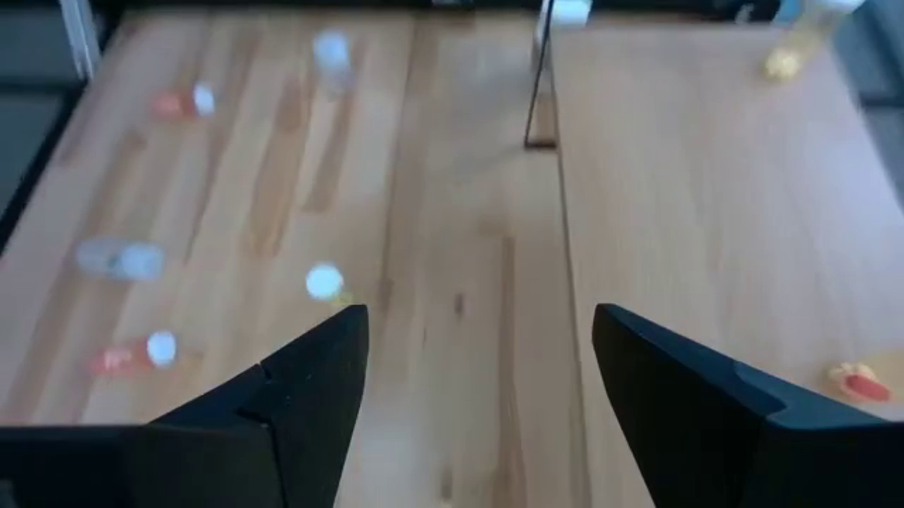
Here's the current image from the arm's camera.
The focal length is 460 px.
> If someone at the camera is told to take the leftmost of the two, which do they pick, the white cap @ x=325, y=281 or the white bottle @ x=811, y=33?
The white cap
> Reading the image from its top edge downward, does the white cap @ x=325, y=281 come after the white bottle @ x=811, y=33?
Yes
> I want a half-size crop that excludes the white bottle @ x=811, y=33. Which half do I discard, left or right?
Right
